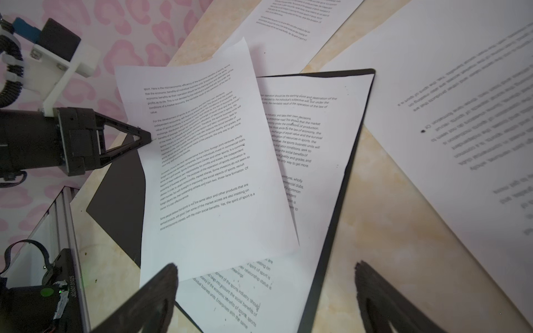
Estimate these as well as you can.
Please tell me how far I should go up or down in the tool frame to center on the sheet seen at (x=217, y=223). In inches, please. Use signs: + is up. -2.7
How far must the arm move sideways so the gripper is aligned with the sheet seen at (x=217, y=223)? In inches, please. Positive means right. -2.1
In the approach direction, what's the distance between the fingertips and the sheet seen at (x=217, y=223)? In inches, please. 4.3
